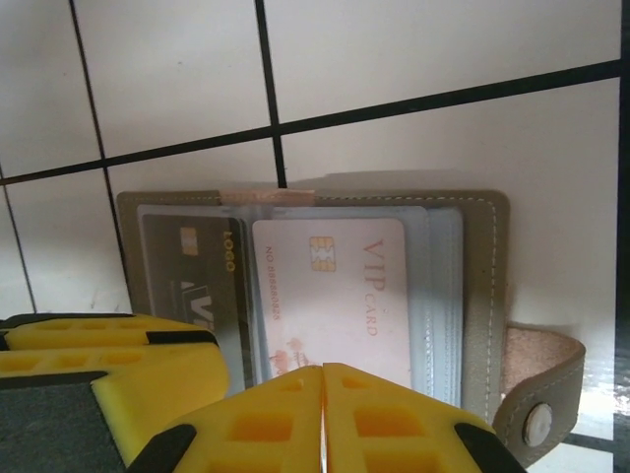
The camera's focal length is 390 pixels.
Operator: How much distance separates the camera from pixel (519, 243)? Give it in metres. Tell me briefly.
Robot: Depth: 0.108 metres.
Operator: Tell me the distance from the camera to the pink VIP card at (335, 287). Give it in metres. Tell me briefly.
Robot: Around 0.127 metres.
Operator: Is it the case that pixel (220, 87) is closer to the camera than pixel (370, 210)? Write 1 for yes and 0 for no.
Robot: 0
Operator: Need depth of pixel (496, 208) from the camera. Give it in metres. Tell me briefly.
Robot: About 0.108 metres.
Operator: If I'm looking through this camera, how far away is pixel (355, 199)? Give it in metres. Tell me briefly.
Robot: Around 0.126 metres.
